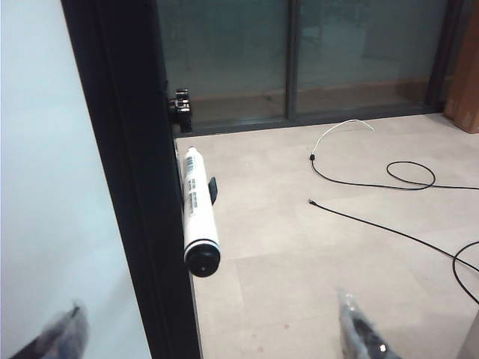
<question>I want to know the distance between the gripper fingertips and the pen near x=196, y=206.</question>
<answer>About 8.2 cm from the pen near x=196, y=206.</answer>
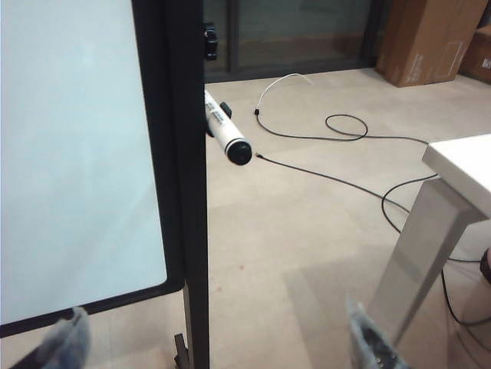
<question>I want to know the distance between the gripper fingertips and the slim white marker pen near x=223, y=130.</question>
<answer>About 13.9 cm from the slim white marker pen near x=223, y=130.</answer>
